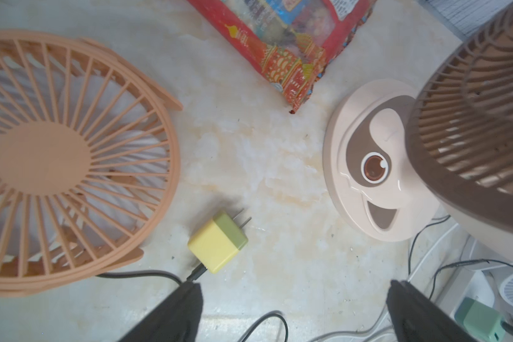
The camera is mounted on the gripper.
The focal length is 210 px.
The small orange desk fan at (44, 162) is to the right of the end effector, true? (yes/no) no
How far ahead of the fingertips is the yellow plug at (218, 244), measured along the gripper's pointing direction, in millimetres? 81 millimetres
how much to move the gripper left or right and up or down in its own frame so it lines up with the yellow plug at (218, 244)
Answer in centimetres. left: 6.2 centimetres, then down: 7.0 centimetres
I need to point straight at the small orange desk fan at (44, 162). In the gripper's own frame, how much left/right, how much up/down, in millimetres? left: 161 millimetres, then up: 22 millimetres
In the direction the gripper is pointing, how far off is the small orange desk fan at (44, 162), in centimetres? 6.4 centimetres
